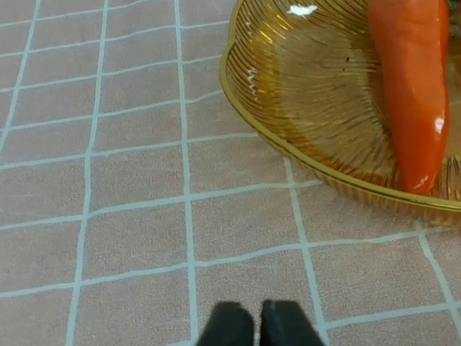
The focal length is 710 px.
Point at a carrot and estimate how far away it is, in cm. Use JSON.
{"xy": [408, 5], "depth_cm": 34.9}
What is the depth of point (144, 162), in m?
0.345
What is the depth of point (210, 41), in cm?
42.3
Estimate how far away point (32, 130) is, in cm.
37.7
